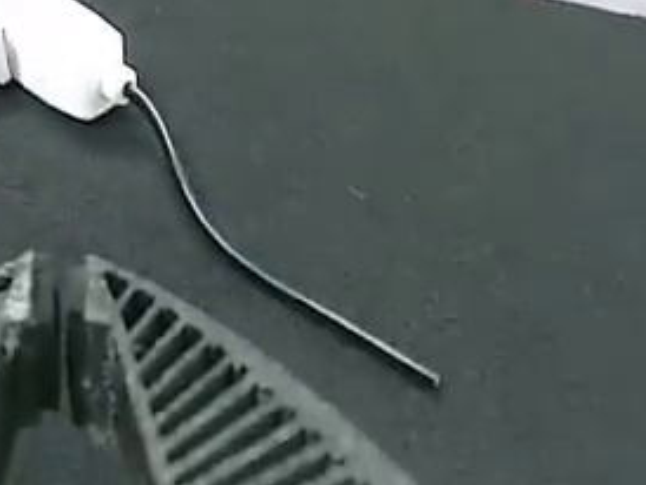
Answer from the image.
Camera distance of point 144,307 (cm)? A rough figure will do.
Its depth is about 12 centimetres.
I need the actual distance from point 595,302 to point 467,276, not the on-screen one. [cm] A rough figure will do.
Straight line: 3 centimetres.
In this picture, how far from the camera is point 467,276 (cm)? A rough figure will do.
Depth: 31 centimetres.
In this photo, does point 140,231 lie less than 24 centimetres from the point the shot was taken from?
Nope.
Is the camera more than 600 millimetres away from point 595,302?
Nope.
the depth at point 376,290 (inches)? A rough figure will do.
12 inches.
